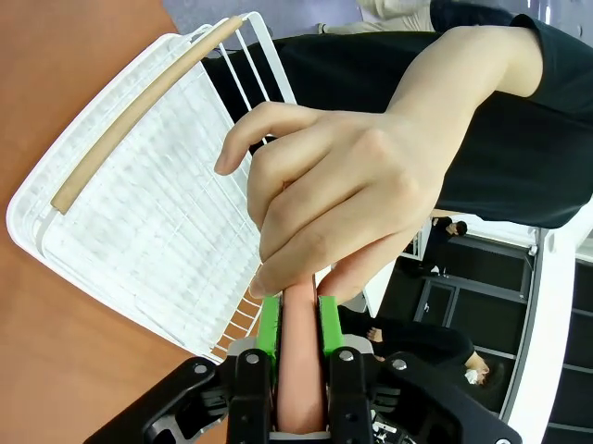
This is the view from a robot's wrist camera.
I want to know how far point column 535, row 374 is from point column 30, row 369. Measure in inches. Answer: About 194.9 in.
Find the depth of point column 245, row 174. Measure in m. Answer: About 0.563 m.
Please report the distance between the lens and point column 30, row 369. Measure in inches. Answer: About 10.7 in.
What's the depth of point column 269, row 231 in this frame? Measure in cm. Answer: About 17.2 cm.
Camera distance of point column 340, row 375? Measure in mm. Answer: About 100 mm.
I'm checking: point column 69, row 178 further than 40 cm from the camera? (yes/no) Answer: No.
